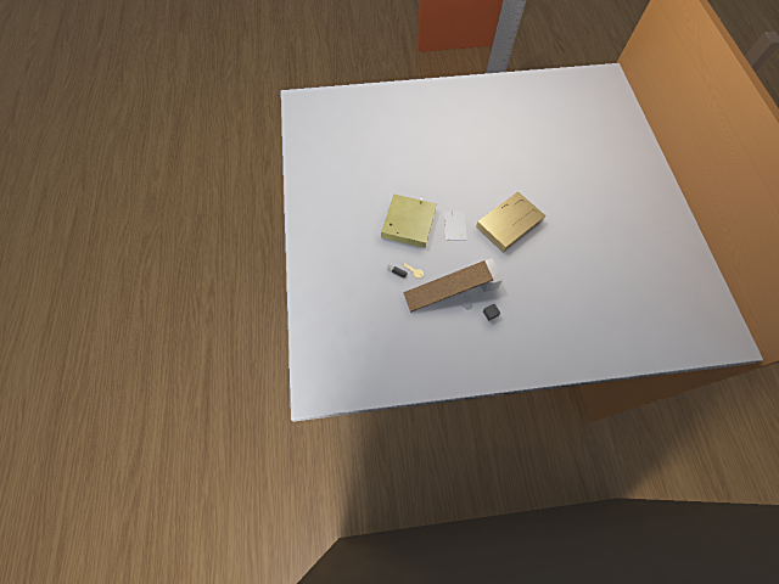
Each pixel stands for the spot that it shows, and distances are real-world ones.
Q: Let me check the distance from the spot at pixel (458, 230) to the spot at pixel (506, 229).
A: Roughly 0.119 m.
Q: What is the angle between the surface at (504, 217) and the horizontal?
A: Roughly 0°.
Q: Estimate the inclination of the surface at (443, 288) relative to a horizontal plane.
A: Roughly 14°.
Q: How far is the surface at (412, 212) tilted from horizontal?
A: Roughly 0°.
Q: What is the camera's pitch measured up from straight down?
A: Roughly 24°.
